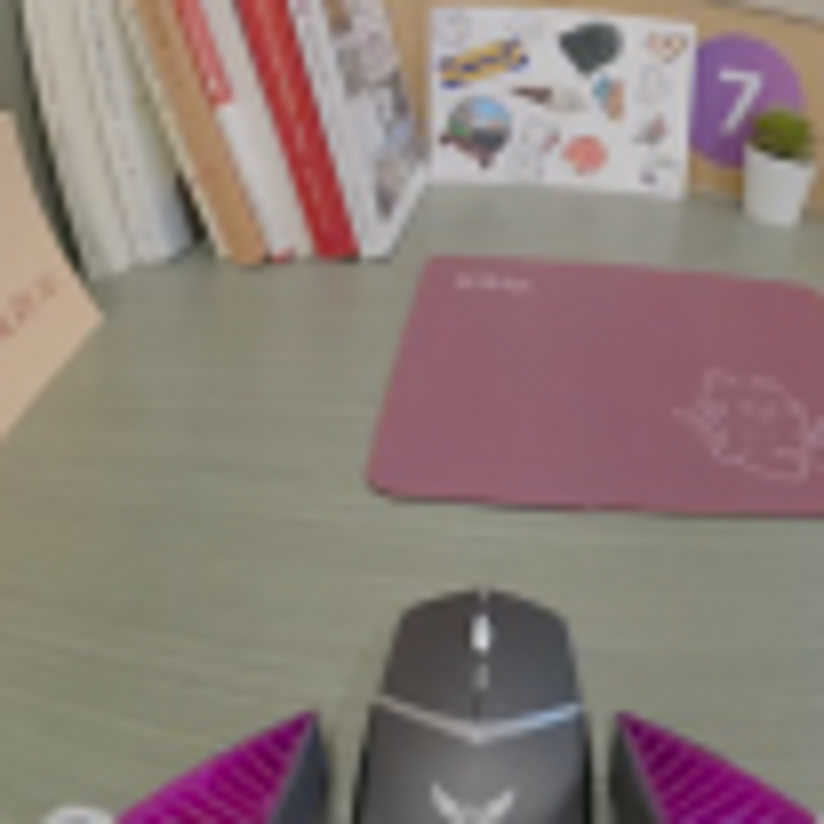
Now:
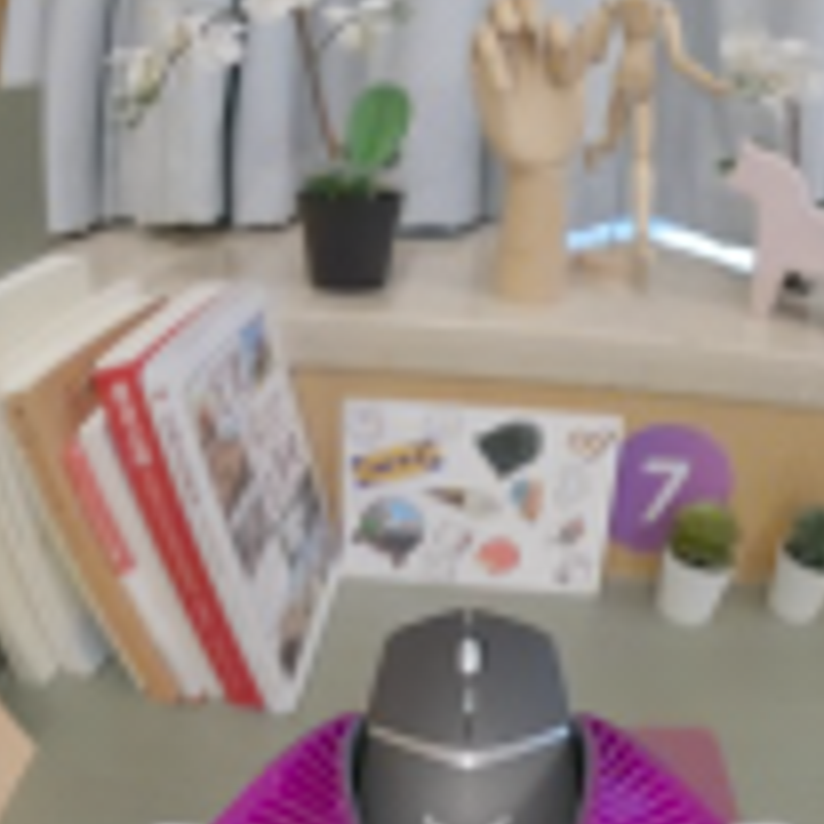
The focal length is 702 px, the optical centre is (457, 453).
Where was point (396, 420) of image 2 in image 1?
[481, 22]
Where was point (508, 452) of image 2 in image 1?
[589, 51]
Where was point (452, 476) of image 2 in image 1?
[537, 74]
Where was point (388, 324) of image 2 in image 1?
out of view
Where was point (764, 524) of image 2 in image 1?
out of view
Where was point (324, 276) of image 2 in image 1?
out of view
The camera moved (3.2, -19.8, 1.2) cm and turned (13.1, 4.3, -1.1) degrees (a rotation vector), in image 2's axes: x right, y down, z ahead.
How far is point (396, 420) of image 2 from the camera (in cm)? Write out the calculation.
In image 1: (481, 22)
Lens distortion: too large to triangulate
Depth by eye ≈ 53.2 cm
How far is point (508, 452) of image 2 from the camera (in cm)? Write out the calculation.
In image 1: (589, 51)
Lens distortion: too large to triangulate
Depth by eye ≈ 53.8 cm
